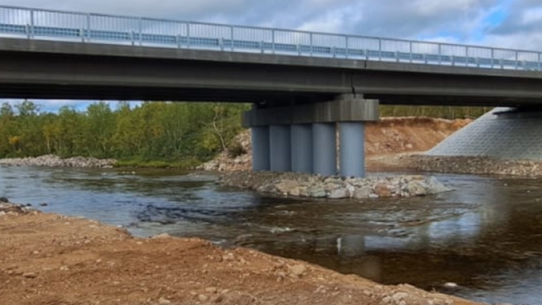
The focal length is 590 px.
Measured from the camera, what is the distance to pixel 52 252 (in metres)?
13.6

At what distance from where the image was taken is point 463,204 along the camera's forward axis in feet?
109

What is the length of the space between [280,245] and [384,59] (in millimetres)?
23574

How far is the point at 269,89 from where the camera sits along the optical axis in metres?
36.8

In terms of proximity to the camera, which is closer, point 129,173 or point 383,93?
point 383,93

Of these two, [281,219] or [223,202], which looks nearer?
[281,219]

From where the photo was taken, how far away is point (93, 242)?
15.0 meters

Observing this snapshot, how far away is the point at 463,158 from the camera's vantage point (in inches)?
2533

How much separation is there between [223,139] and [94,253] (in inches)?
2622

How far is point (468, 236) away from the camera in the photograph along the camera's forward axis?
75.2 feet

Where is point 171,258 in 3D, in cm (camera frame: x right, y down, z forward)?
(-232, 245, 1340)

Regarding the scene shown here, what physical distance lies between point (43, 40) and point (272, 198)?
54.0 ft

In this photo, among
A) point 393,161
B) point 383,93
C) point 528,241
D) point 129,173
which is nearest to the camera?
point 528,241

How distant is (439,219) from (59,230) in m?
16.8

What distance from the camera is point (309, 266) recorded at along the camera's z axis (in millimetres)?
13576

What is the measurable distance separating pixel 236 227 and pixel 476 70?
91.1 feet

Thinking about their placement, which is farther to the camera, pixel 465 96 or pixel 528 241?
pixel 465 96

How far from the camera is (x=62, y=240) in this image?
15.2 meters

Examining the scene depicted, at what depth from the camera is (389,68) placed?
1598 inches

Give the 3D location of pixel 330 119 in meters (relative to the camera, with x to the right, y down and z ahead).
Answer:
(3.62, -2.19, 40.56)

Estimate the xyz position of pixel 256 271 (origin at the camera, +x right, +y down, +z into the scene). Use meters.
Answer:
(-0.36, 2.47, 12.38)

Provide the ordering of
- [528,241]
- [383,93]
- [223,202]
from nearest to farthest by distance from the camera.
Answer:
1. [528,241]
2. [223,202]
3. [383,93]

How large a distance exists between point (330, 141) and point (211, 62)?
11.3 meters
